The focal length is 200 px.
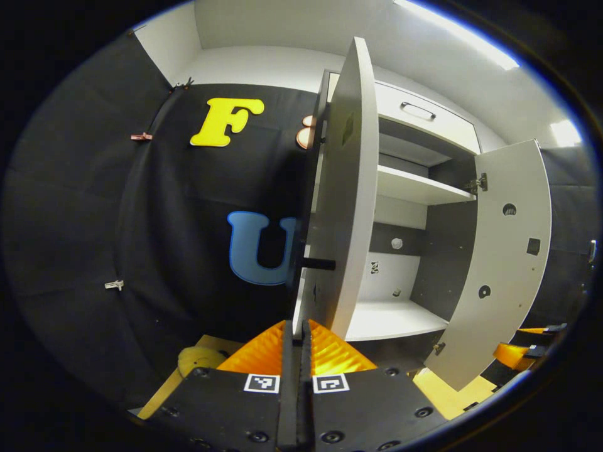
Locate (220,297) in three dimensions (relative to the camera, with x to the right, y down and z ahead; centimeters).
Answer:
(-28.0, 28.2, 61.9)

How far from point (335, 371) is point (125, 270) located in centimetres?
89.0

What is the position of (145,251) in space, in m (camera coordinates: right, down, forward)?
(-0.581, 0.106, 0.580)

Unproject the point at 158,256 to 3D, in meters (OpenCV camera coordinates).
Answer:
(-0.519, 0.124, 0.591)

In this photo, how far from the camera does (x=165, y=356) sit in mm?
580

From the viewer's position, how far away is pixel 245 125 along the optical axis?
61.8 centimetres

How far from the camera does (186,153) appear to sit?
596 millimetres

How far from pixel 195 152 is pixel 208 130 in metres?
0.109

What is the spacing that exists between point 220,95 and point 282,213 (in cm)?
62.0

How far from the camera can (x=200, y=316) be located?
2.008 feet

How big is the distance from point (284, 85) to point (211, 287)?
3.073 feet

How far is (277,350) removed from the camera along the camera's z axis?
0.282 ft

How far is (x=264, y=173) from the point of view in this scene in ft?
2.062

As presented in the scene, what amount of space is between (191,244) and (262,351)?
63.0cm

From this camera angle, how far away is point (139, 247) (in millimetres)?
575

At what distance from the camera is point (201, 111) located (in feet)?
1.957

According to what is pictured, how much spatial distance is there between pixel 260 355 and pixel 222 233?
1.931 ft

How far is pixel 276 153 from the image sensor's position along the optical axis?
0.631 m
